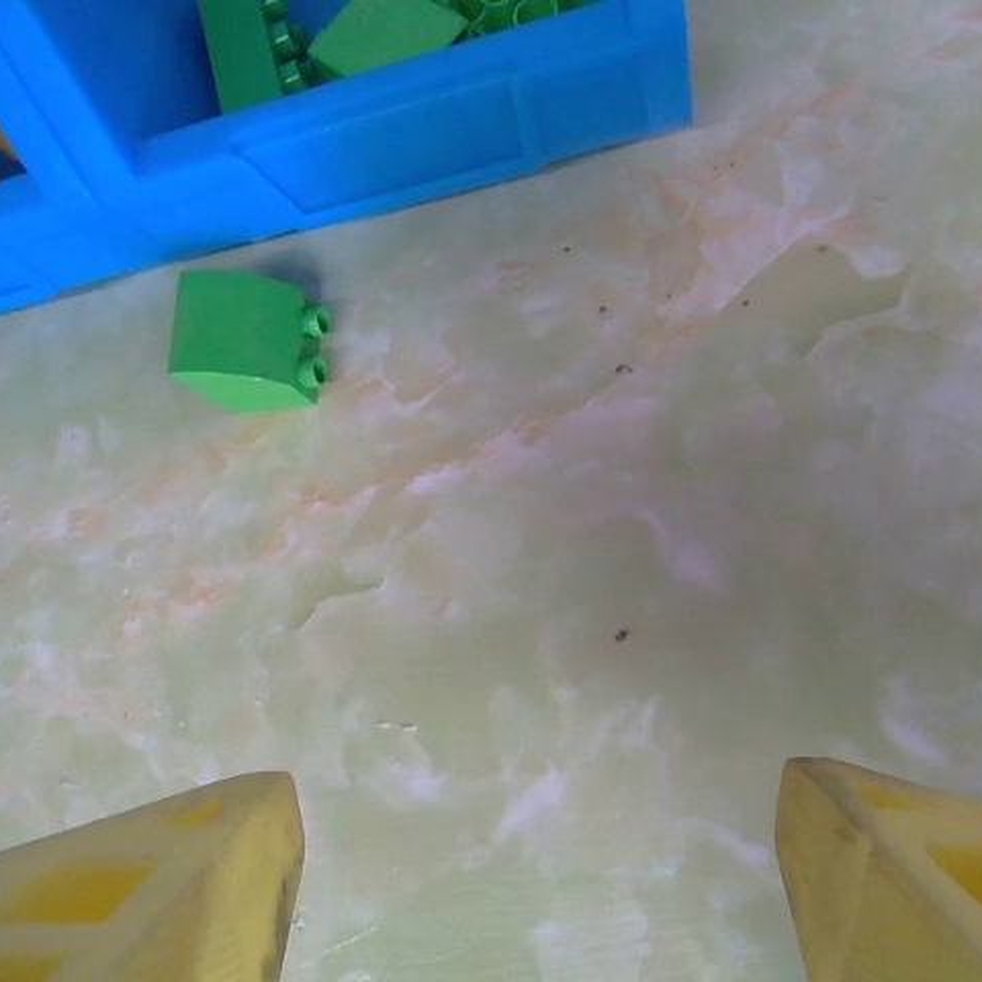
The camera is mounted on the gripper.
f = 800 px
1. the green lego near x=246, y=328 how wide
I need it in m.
approx. 0.040 metres
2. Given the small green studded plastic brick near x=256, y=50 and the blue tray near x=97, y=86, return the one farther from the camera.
the small green studded plastic brick
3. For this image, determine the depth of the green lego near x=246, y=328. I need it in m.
approx. 0.222 metres
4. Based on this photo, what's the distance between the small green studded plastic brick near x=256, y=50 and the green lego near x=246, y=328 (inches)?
approx. 3.3 inches
